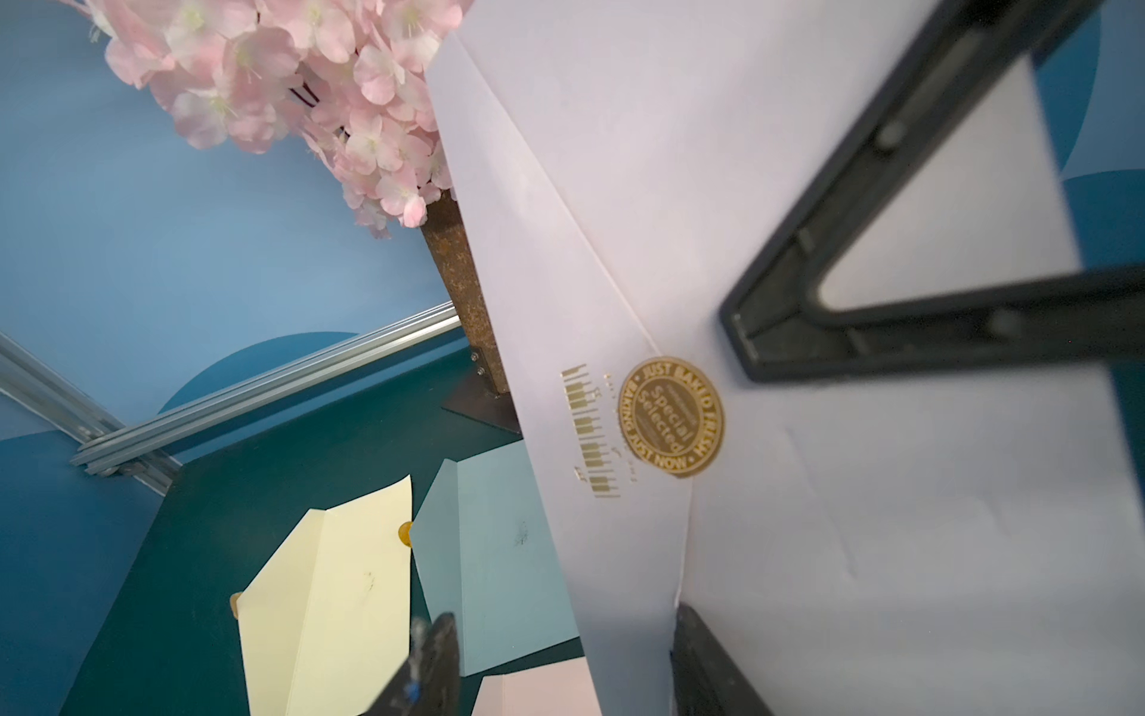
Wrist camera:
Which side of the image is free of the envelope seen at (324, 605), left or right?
right
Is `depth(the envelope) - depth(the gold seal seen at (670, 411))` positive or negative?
positive
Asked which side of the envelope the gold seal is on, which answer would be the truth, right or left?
right
